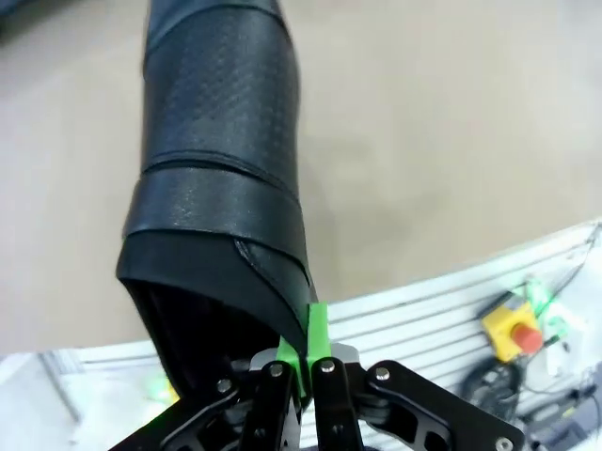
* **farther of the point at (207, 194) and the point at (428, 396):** the point at (207, 194)
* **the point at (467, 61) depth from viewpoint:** 27.6 centimetres
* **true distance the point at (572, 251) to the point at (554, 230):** 24.3 centimetres
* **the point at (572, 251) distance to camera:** 46.7 centimetres
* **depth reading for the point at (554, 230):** 31.6 centimetres
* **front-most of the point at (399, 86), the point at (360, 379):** the point at (360, 379)
